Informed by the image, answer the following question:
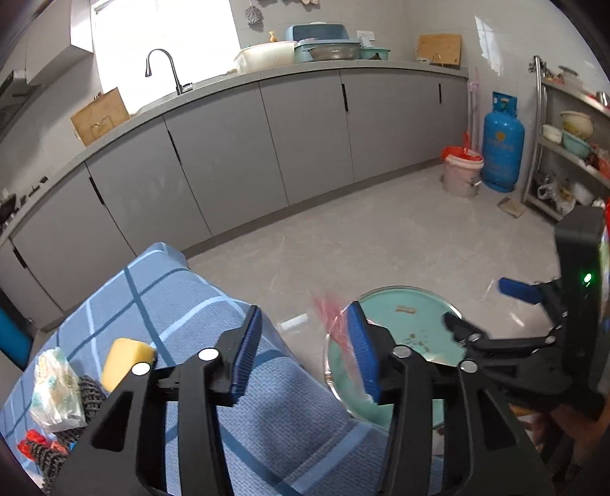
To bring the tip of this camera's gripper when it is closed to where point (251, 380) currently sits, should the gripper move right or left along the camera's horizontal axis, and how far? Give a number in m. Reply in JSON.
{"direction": "left", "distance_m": 0.042}

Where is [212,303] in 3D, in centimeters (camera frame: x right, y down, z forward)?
(-10.2, 6.0, 25.1)

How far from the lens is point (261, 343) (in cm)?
20.5

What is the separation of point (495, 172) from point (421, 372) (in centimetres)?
165.7

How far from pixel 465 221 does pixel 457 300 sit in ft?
1.723

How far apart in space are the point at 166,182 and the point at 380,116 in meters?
1.134

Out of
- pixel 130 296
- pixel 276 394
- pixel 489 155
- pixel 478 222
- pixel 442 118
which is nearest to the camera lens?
pixel 276 394

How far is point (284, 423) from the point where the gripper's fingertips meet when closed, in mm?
96

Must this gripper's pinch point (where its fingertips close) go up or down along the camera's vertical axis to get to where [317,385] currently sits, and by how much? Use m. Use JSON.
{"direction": "down", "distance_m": 0.077}

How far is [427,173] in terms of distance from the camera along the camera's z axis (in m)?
1.417

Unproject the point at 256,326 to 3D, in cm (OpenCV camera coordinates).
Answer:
(-2.2, 3.5, 10.5)

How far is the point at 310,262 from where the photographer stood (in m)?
0.979

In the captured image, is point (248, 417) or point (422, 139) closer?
point (248, 417)

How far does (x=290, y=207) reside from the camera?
1.217 meters

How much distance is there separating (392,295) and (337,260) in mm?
629

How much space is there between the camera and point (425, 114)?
46.28 inches

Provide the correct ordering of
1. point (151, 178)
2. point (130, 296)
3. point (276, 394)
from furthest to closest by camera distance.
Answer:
point (151, 178) → point (130, 296) → point (276, 394)

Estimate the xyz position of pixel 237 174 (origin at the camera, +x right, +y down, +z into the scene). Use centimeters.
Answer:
(-29.1, -34.4, 100.3)

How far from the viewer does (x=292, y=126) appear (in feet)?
3.175

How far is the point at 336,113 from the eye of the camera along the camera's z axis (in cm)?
100.5

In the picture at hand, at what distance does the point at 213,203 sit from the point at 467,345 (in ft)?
3.562

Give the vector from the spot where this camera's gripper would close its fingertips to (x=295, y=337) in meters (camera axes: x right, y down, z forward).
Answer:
(-0.022, 0.249, 0.600)

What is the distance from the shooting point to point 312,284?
0.893 m

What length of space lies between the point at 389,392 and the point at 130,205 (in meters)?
1.154

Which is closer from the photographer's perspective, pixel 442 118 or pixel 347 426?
pixel 347 426

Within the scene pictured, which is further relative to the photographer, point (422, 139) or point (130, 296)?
point (422, 139)

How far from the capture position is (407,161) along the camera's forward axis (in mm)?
1337
